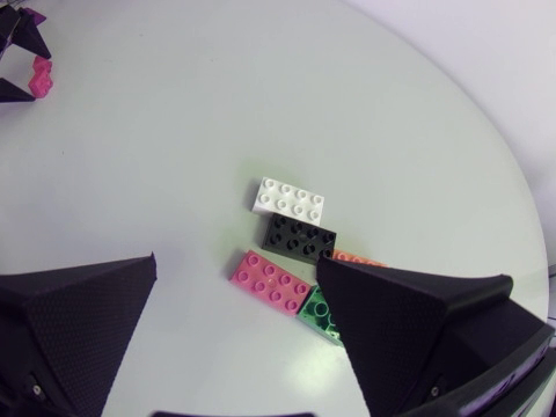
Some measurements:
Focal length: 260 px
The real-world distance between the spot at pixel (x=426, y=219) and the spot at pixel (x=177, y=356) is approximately 31.8cm.
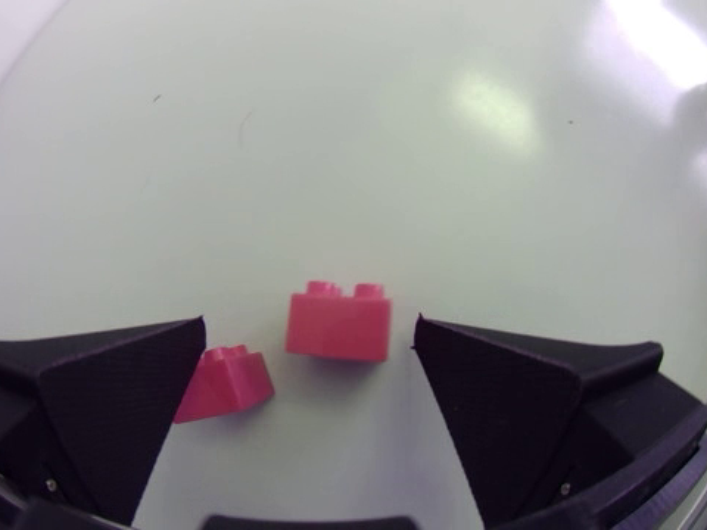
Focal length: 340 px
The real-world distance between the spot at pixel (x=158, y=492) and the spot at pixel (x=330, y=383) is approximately 12.0cm.
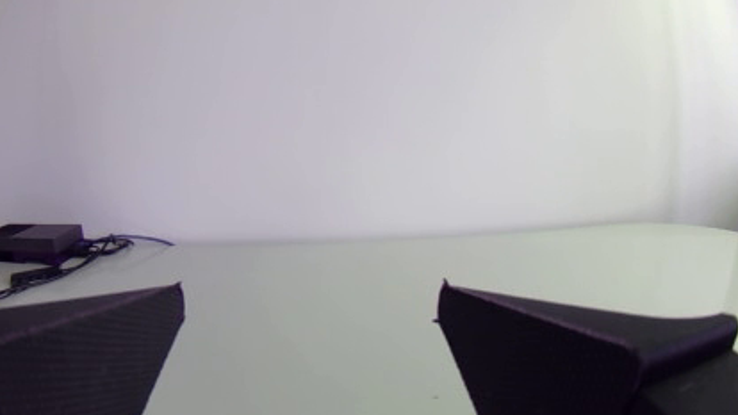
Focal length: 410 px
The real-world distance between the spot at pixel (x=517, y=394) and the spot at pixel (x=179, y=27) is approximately 81.2cm.
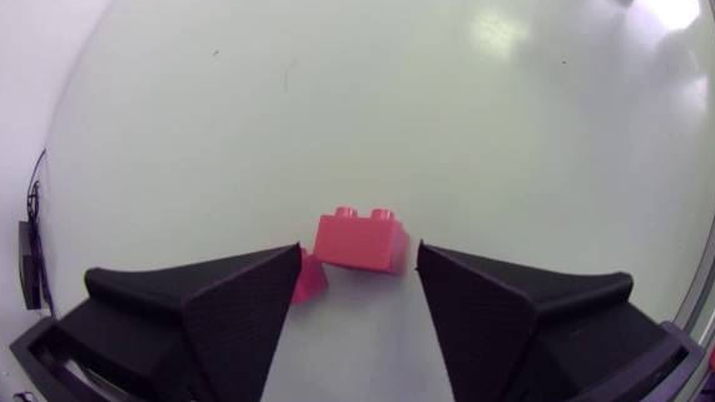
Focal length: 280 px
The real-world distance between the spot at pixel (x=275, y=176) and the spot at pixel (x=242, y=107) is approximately 5.4cm.
